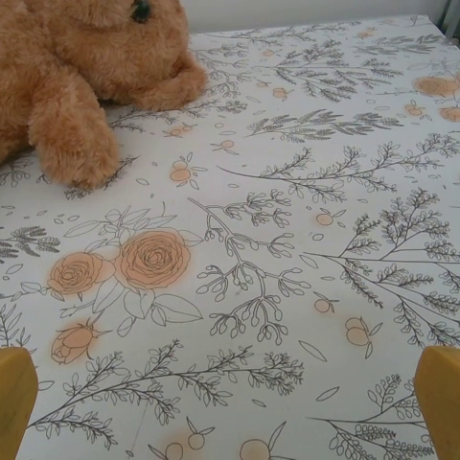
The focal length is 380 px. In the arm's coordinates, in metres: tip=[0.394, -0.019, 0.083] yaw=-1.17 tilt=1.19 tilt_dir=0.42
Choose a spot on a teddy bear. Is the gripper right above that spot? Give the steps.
Teddy bear: pixel (21, 86)
Spot straight below the gripper: (236, 436)
Gap right in the image ≈ -0.123 m
Gap up in the image ≈ 0.180 m
Image right, in the arm's axes = (cos(yaw), sin(yaw)) = (cos(-1.17), sin(-1.17)) = (0.390, -0.921)
Image up, in the arm's axes = (-sin(yaw), cos(yaw)) = (0.921, 0.390)
Move = gap right × image right + gap up × image up = -0.123 × (0.390, -0.921) + 0.180 × (0.921, 0.390) = (0.118, 0.183) m
Goal = tip + move = (0.394, -0.019) + (0.118, 0.183) = (0.512, 0.164) m
Distance to move = √(0.118² + 0.183²) = 0.218 m
Lined up (within 0.02 m)? 0.218 ≥ 0.02, so no
